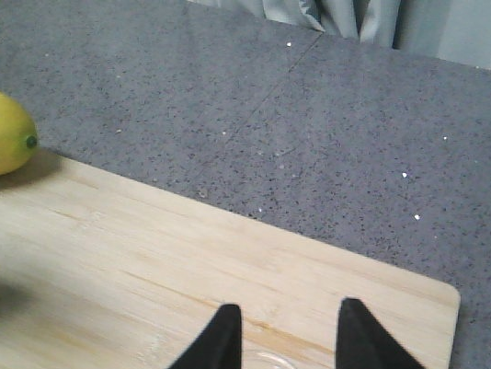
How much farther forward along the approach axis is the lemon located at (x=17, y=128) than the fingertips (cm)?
Roughly 20.9 centimeters.
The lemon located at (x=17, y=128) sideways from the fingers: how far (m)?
From here, 0.184 meters left.
